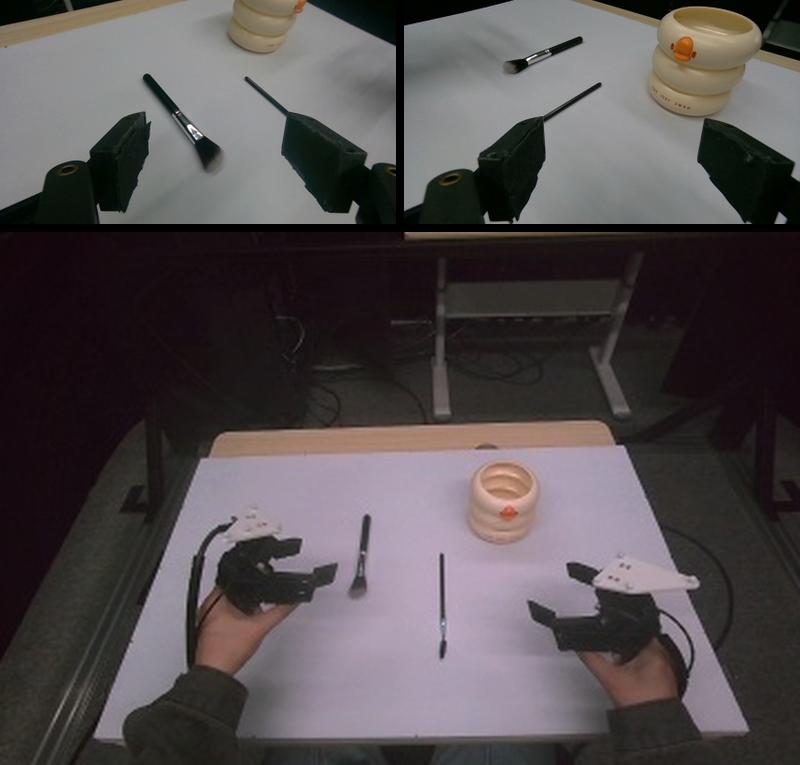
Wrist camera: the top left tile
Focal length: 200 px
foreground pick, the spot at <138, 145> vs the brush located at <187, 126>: spot at <138, 145>
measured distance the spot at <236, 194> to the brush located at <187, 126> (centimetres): 9
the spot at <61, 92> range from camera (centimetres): 24
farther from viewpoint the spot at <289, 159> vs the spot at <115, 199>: spot at <289, 159>
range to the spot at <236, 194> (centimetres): 19
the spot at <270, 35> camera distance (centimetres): 31
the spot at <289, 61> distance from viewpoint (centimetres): 33
